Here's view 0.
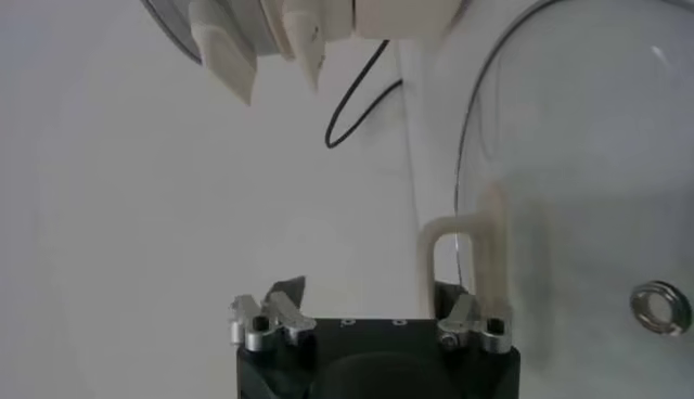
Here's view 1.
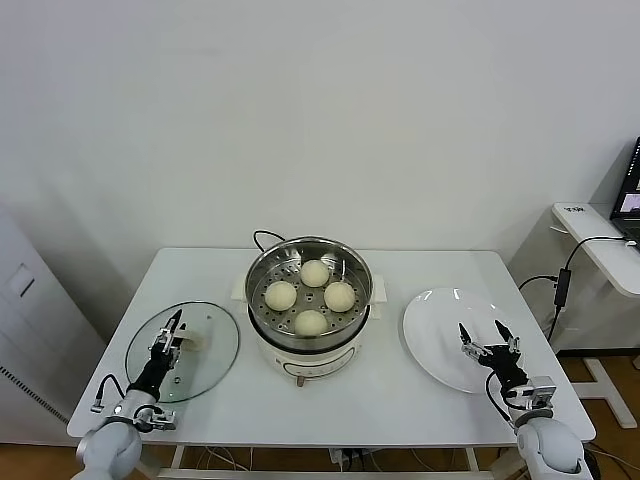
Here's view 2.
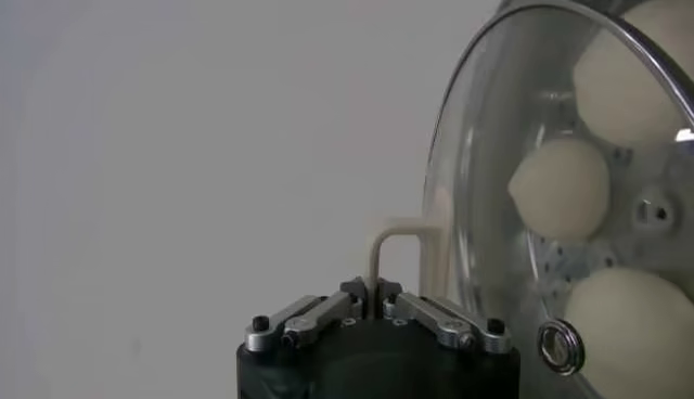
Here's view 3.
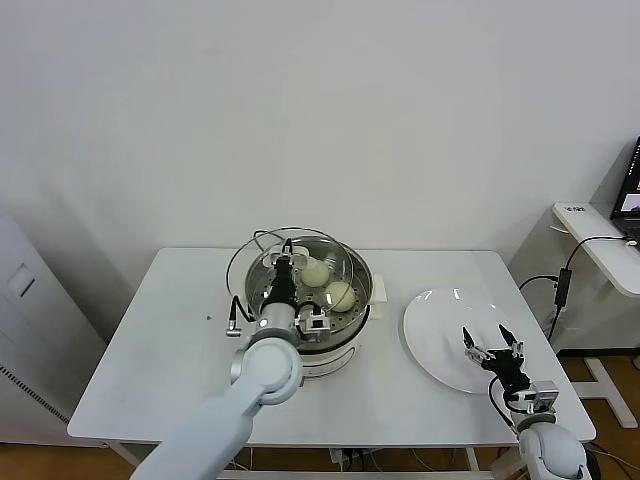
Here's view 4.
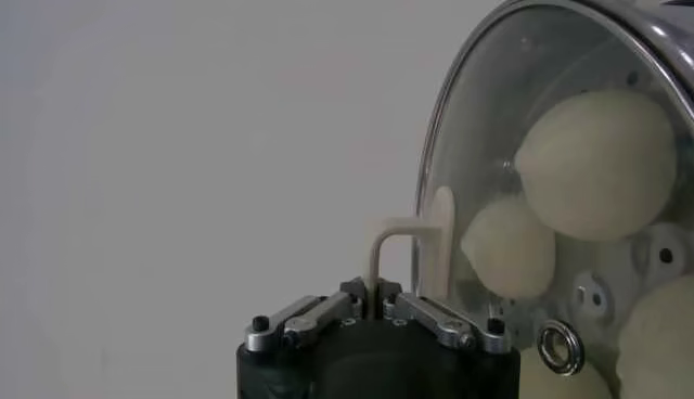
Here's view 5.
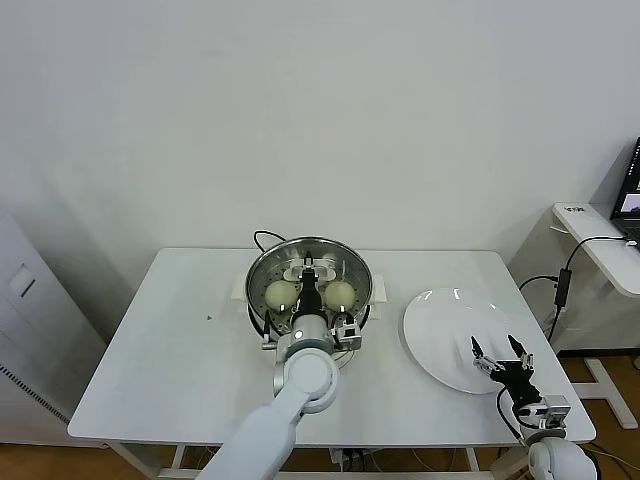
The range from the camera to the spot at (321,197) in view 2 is 49.3 centimeters.
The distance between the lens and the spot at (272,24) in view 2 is 47.1 centimeters.
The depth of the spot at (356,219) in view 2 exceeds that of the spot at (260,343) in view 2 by 35.1 centimeters.
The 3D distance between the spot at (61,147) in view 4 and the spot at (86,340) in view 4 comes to 27.9 centimeters.
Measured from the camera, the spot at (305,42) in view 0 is 23.6 centimeters away.
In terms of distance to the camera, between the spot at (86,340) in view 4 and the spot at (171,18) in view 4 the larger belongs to the spot at (86,340) in view 4.
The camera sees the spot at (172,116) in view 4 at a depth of 46.5 centimeters.
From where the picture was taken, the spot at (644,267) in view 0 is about 12.2 centimeters away.
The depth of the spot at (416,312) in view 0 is 54.7 centimeters.
